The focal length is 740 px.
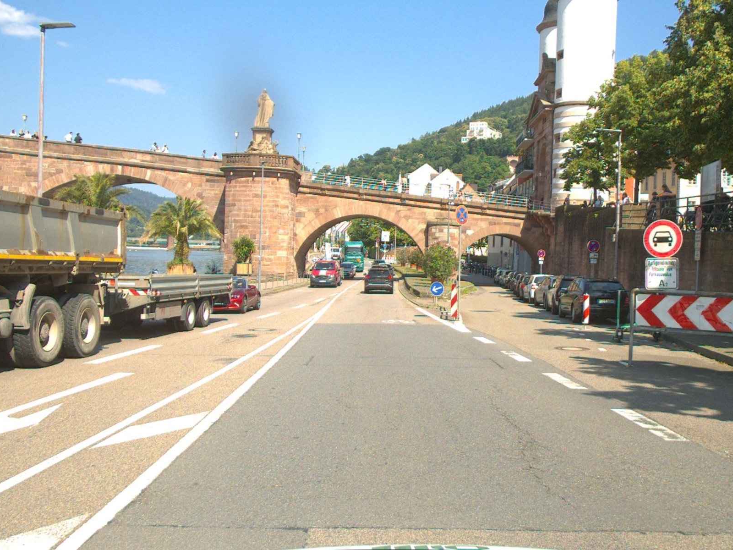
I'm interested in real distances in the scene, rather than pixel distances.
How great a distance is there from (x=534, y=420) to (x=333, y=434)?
222 cm

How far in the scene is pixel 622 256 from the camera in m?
30.4

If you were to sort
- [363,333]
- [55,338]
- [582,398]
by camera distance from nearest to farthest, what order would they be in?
[582,398]
[55,338]
[363,333]

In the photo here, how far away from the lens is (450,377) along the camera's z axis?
34.7ft

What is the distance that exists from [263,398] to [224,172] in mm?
53826

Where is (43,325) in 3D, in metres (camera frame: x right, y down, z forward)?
(-5.04, 0.75, 11.74)

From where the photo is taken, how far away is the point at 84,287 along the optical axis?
13.7 metres

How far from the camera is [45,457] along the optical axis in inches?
242

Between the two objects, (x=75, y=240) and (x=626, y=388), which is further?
(x=75, y=240)

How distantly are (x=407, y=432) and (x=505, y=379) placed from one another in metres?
3.91

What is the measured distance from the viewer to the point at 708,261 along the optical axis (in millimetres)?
20074

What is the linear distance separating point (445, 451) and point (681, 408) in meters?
3.70

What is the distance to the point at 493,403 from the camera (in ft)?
28.3

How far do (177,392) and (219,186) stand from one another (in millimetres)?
57646

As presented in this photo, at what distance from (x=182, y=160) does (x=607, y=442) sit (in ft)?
205

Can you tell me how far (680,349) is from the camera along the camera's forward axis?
15.3m

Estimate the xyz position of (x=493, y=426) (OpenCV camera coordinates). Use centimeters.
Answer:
(126, 143, 731)

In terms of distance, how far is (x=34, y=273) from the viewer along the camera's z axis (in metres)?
11.4

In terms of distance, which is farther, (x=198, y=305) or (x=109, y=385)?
(x=198, y=305)

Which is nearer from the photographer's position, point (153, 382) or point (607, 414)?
point (607, 414)

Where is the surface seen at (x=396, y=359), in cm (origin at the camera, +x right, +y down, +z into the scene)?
(52, 139, 1274)

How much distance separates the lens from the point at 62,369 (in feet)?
38.0

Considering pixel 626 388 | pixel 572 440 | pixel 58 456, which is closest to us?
pixel 58 456
